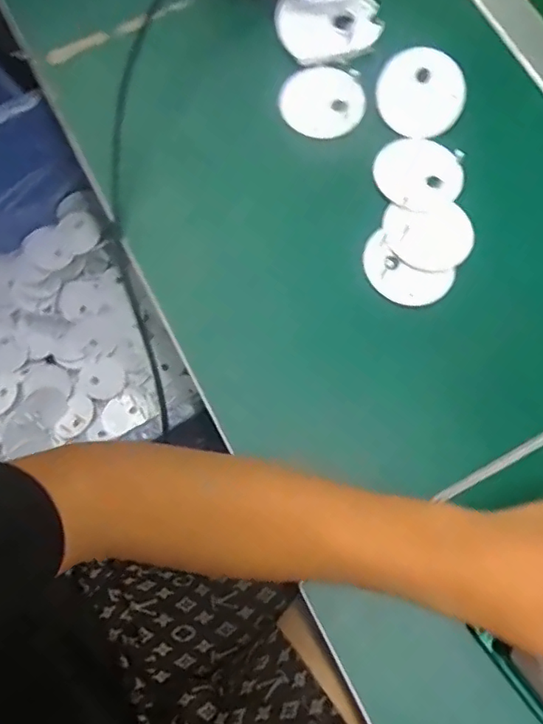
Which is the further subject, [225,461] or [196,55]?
[196,55]

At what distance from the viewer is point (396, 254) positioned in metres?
0.413

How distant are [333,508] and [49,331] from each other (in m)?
0.638

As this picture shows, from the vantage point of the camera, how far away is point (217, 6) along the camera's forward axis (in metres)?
0.483

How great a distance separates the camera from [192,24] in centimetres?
46.5

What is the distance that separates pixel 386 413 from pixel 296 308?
170 millimetres

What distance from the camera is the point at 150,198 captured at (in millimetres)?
442

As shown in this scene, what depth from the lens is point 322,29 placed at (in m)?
0.457

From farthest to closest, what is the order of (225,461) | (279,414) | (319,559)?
(279,414) → (225,461) → (319,559)

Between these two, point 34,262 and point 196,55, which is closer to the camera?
point 196,55

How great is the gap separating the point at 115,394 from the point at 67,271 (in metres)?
0.187

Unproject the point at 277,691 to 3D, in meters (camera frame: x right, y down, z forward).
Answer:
(0.004, 0.250, 0.434)

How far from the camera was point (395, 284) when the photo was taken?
0.409 metres

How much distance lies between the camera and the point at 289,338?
578mm

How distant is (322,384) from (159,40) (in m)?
0.352

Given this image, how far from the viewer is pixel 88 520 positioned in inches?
13.06

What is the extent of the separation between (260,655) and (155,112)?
1.471 ft

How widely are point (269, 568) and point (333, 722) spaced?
177 millimetres

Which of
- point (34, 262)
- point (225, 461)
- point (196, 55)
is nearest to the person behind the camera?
point (225, 461)

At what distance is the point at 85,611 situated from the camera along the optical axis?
0.471 metres

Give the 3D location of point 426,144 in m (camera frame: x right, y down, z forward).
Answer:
(0.119, -0.167, 0.439)

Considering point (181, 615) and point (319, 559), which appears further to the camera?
point (181, 615)

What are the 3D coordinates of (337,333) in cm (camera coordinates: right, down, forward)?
(6.9, -2.9, 59.4)
